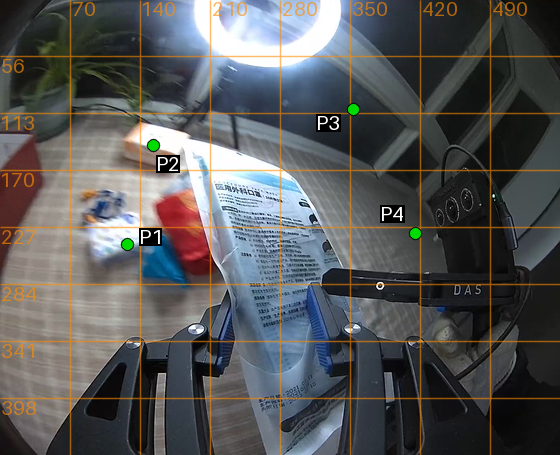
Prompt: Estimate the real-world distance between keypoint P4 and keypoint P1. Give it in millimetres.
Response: 1059

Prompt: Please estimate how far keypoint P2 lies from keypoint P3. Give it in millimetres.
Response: 662

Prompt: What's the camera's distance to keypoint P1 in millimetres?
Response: 214

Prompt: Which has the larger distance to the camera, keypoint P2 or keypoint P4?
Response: keypoint P4

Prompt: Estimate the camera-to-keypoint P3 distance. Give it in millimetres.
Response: 645

